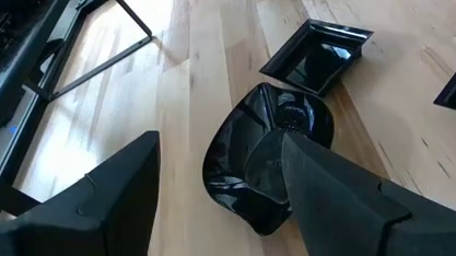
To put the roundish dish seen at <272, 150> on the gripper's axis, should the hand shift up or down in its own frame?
Down.
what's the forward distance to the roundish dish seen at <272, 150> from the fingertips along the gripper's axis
Approx. 4.3 inches.
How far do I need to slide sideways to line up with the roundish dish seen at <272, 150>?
1.6 inches to the right.
